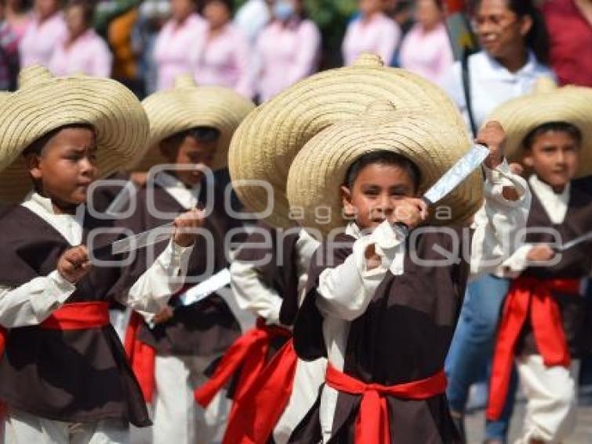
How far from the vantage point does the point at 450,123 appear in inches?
461

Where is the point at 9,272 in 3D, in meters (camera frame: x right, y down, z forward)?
(-0.90, 0.16, 11.94)

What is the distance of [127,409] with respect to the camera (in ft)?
40.2

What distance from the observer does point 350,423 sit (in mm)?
11476

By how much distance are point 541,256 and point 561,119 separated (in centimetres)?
64

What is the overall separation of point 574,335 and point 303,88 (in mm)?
3716

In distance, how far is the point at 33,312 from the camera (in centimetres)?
1172

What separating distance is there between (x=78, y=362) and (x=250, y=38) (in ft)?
69.3

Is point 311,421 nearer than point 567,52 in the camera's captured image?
Yes

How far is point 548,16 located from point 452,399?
238 cm

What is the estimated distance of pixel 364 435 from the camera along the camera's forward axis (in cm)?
1129

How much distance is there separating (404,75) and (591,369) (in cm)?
690

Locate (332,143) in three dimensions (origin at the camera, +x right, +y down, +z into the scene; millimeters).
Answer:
(111, -235, 11468)

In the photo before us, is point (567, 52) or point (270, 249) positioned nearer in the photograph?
point (270, 249)

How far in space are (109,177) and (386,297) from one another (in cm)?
470

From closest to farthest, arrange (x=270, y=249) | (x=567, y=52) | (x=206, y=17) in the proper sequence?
(x=270, y=249) < (x=567, y=52) < (x=206, y=17)

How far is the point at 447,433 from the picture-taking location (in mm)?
11577

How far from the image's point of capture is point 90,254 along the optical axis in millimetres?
11830

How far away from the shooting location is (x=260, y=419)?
13625 mm

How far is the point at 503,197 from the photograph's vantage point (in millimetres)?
11467

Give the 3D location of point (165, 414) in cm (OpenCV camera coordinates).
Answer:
(-52, 76, 1508)

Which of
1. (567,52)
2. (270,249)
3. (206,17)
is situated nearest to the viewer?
(270,249)

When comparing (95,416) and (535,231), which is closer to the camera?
(95,416)
